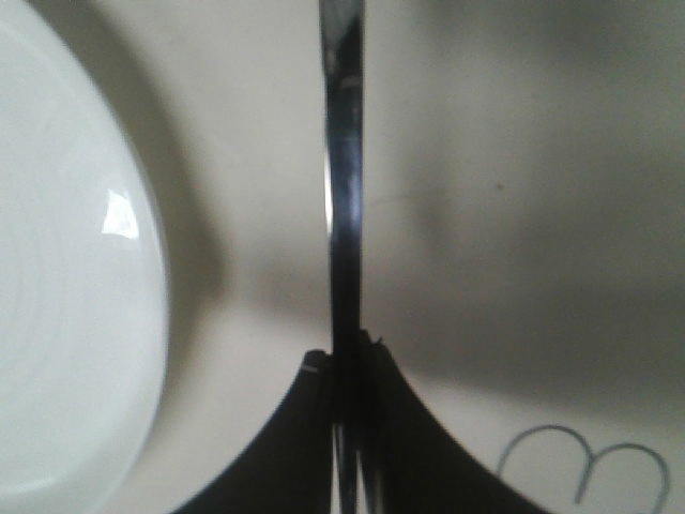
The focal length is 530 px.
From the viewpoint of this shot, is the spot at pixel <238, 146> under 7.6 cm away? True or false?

false

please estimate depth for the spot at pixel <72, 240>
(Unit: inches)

6.1 in

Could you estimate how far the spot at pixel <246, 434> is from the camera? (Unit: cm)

16.5 cm

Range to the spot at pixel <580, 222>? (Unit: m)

0.143 m

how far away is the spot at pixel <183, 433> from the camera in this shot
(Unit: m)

0.168 m

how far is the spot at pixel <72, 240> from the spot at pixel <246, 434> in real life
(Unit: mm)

79 mm

